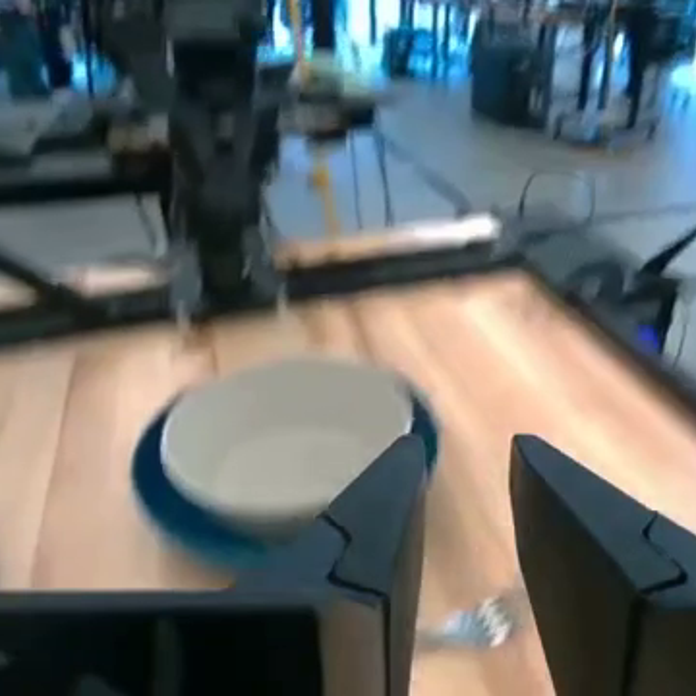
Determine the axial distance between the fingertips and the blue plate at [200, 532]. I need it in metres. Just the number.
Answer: 0.235
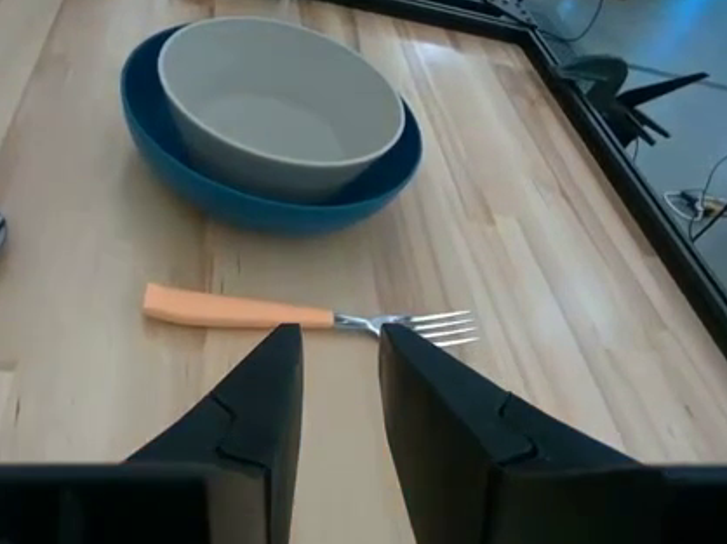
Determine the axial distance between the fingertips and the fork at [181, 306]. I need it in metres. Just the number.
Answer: 0.189
